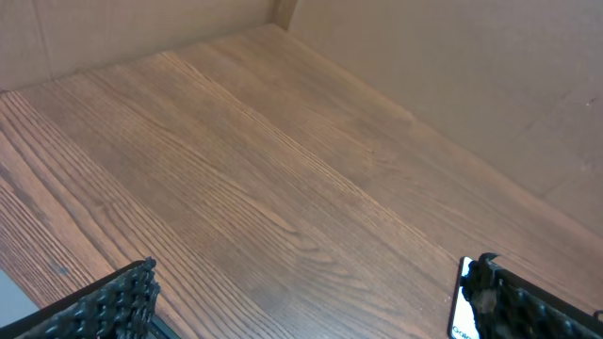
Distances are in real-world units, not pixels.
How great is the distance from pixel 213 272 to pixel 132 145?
235 mm

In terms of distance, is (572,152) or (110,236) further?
(572,152)

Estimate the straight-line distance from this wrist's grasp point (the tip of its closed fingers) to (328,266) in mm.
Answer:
356

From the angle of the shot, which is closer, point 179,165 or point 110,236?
point 110,236

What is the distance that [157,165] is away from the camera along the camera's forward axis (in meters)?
0.451

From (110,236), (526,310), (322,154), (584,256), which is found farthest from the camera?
(584,256)

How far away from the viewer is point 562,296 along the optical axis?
1.804ft

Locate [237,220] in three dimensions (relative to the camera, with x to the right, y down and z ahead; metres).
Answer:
(-0.091, 0.072, 0.434)

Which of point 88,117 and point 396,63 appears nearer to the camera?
point 88,117

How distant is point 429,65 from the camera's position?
0.749 meters

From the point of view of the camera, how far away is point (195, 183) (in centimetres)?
45.3

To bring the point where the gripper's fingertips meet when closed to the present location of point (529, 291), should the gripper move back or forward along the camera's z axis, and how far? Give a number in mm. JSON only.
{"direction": "back", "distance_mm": 22}

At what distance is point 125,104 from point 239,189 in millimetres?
247

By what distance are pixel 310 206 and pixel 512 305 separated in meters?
0.424

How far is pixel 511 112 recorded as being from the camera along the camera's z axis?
0.706 m

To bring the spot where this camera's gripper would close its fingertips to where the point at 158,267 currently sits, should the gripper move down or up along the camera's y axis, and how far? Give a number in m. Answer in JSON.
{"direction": "down", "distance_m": 0.081}

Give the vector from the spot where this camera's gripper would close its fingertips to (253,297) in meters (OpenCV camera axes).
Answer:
(-0.058, 0.121, 0.277)

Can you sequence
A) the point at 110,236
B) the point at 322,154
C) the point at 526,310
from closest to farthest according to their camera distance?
1. the point at 526,310
2. the point at 110,236
3. the point at 322,154

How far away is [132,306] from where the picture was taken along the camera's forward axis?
0.082m

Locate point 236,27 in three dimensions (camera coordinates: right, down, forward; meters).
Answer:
(-0.175, -0.377, 0.806)

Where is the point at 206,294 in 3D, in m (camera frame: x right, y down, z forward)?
(-0.112, 0.145, 0.356)

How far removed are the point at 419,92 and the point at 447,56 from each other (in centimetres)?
10.7

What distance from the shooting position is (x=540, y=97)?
0.663 metres

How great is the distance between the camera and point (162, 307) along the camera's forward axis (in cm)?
33.2

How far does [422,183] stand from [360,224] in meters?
0.212

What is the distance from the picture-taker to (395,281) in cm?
45.5

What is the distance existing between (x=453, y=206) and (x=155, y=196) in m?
0.546
